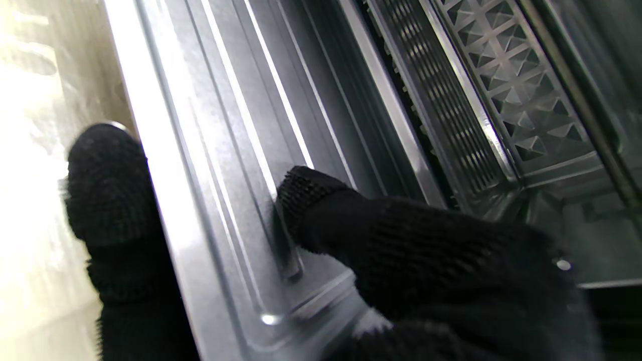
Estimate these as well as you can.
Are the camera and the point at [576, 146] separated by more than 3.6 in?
Yes.
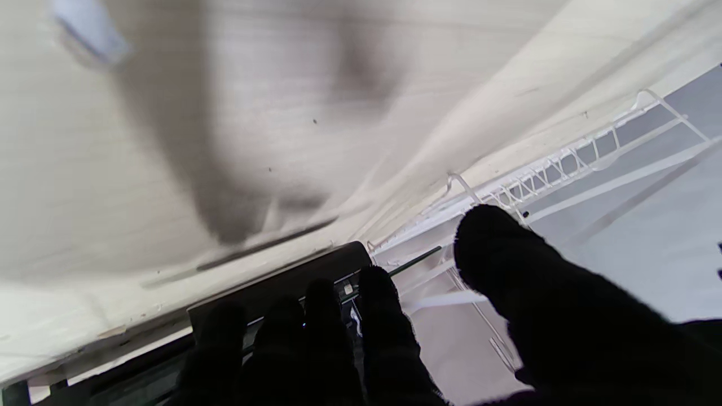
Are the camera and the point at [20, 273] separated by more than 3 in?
Yes.
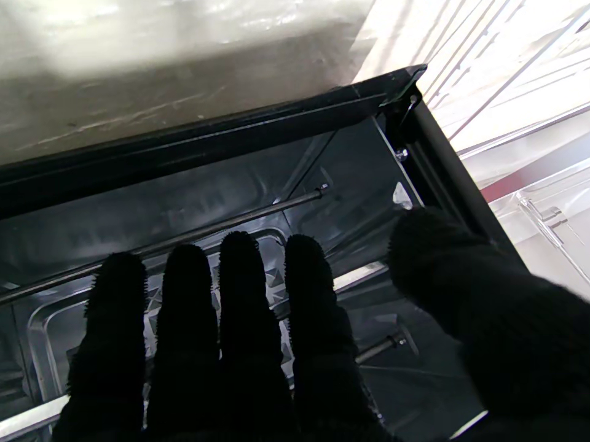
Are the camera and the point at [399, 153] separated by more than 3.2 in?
Yes.
